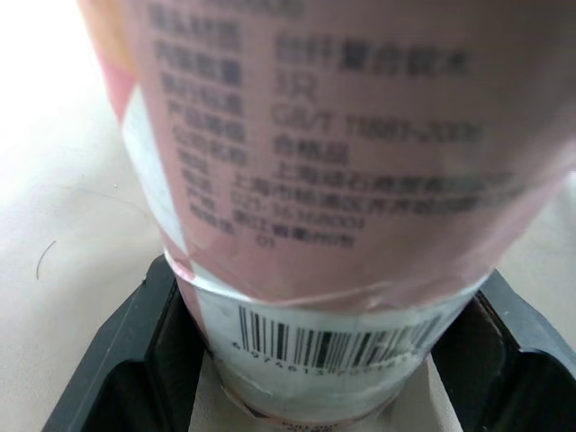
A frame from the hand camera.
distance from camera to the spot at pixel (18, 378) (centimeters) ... 8
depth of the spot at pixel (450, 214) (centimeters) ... 5
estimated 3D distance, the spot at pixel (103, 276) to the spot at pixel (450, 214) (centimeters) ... 9
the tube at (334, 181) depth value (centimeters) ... 4
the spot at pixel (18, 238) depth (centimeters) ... 11
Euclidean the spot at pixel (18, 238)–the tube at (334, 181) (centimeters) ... 11
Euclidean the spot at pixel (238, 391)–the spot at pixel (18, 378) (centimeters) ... 5
